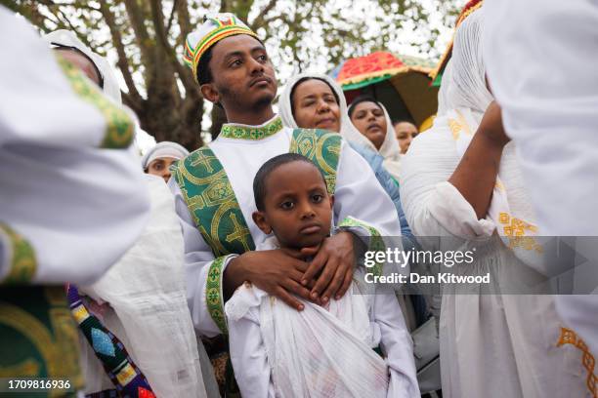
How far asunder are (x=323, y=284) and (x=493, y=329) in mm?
641

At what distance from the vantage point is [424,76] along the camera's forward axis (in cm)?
691

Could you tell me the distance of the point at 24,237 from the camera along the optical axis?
0.94m

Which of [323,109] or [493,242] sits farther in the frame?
[323,109]

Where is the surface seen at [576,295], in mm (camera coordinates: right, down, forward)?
(649, 225, 1388)

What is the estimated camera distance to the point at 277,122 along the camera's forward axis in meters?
2.84

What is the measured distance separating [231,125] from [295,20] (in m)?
5.38

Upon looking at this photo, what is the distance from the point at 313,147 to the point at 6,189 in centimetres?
181

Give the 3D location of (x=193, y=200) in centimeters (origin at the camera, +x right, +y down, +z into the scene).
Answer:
(-46, 1, 258)

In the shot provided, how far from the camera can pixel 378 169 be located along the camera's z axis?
9.93 feet

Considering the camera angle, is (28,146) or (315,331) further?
(315,331)

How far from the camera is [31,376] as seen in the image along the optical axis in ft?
3.27

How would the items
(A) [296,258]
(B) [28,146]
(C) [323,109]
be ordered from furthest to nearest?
(C) [323,109], (A) [296,258], (B) [28,146]

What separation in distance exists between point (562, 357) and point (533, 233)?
427 millimetres

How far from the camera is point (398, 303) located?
7.80ft

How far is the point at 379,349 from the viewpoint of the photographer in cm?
219

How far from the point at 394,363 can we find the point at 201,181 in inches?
44.7

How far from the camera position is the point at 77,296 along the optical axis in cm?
196

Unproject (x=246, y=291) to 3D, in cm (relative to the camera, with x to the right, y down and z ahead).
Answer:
(-19, 34, 221)

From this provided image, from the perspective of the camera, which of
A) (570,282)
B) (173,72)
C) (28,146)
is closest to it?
(28,146)

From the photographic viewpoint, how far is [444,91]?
267cm

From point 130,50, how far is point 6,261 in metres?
8.19
